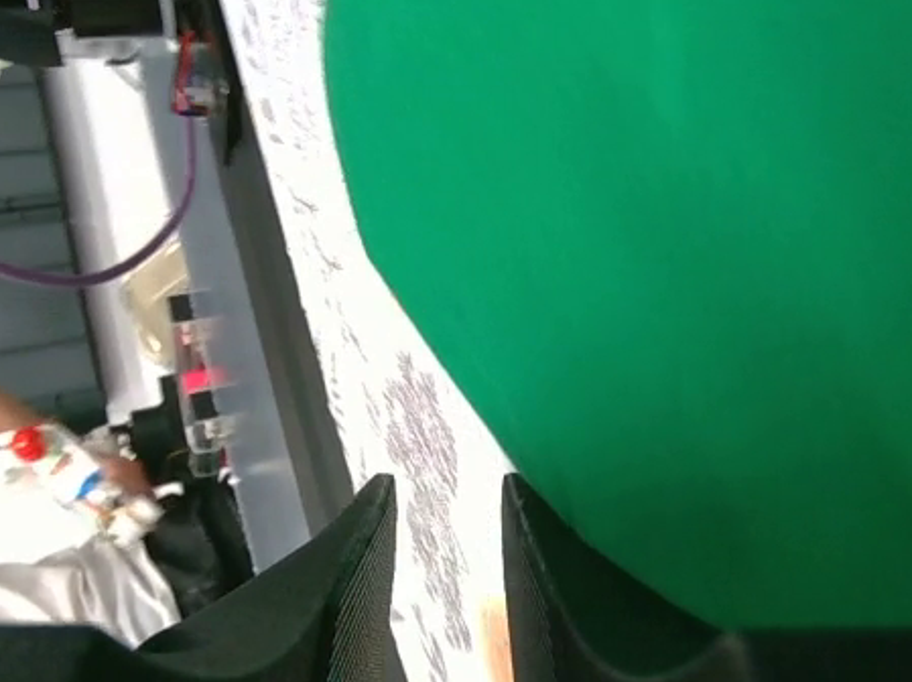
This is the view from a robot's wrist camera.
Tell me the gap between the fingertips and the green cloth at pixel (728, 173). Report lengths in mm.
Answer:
roughly 79 millimeters
